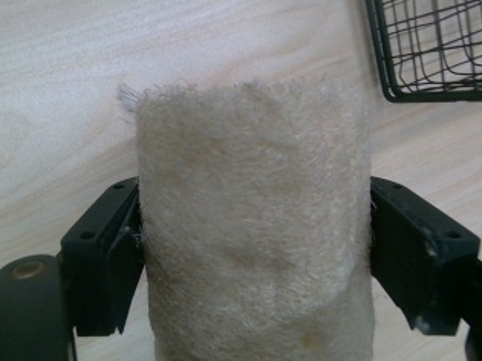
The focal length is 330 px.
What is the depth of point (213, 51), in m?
0.142
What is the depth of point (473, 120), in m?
0.174
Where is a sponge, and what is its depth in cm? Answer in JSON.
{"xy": [254, 153], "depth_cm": 6.9}
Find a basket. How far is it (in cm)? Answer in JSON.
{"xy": [459, 43], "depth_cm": 16.2}
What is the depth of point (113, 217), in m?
0.075
